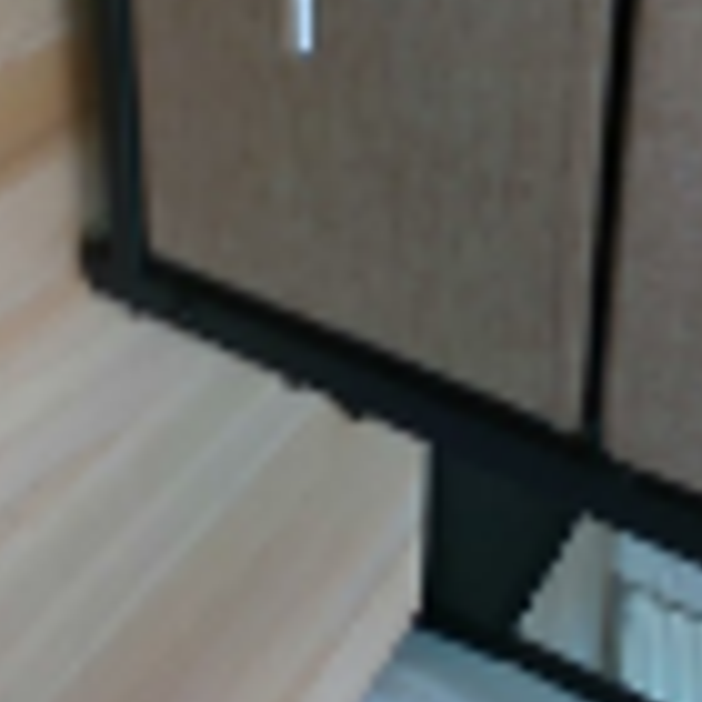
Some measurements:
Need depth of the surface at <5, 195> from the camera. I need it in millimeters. 486mm
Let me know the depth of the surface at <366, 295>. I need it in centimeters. 46.3cm
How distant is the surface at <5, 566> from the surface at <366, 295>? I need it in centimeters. 18.1cm
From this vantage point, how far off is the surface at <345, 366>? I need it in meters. 0.472m
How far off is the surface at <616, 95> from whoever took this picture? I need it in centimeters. 39.2cm
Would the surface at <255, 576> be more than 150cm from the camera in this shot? no
